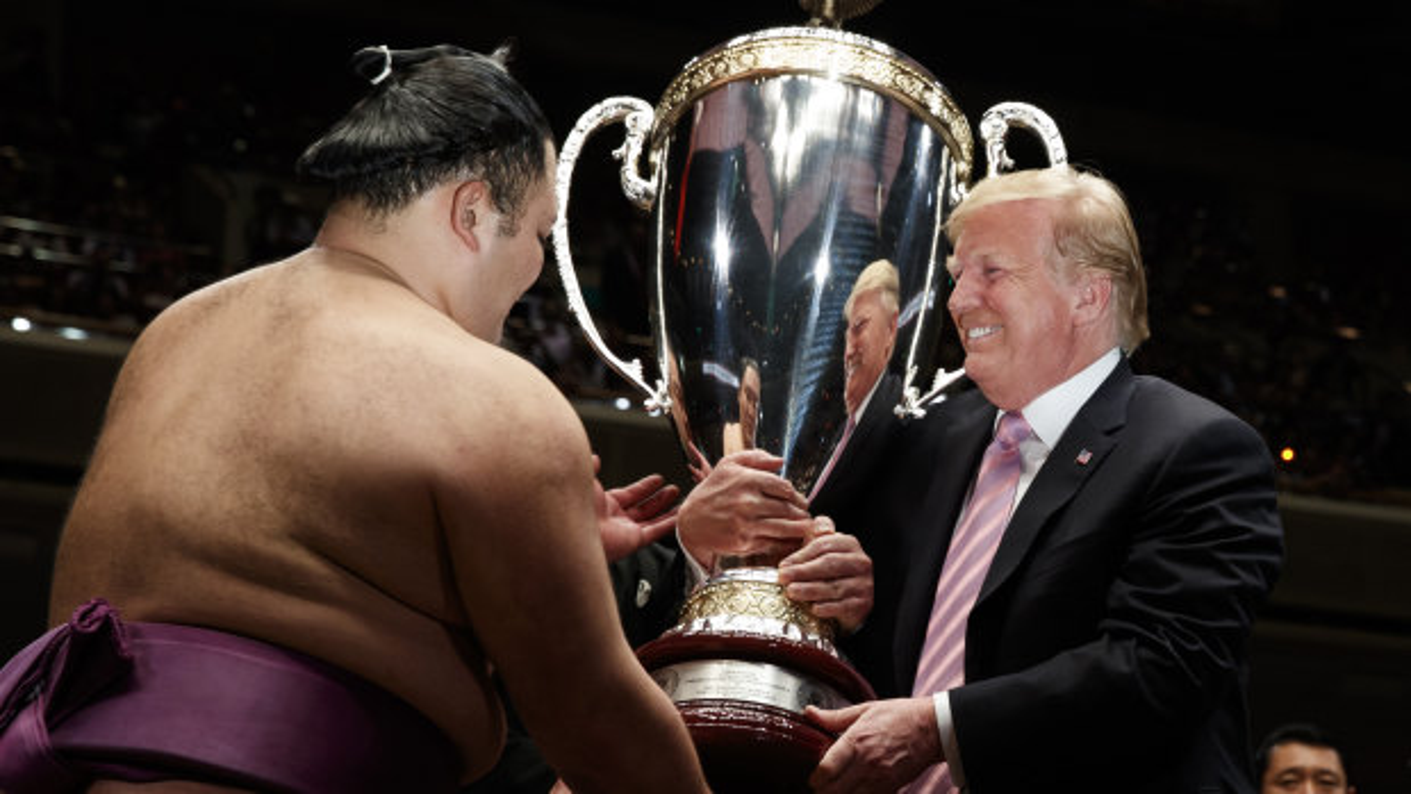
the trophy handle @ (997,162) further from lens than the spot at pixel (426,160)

Yes

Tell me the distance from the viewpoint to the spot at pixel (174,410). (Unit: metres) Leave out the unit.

2.04

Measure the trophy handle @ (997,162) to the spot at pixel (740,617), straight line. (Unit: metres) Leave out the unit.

0.60

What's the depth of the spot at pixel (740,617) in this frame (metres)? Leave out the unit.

2.42

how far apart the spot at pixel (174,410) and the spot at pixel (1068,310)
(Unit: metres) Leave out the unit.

0.93

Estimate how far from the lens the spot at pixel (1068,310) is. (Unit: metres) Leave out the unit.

2.57

